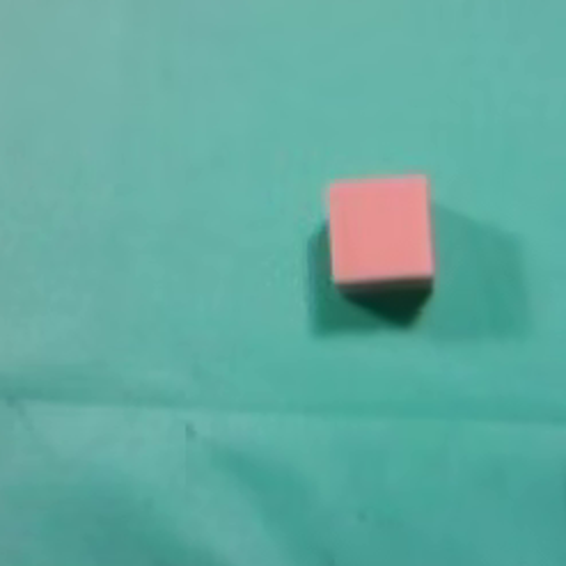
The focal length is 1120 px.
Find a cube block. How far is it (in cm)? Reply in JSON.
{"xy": [379, 230], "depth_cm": 33.8}
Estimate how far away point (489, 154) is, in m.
0.37
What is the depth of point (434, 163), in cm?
37.1
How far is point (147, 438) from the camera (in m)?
0.36
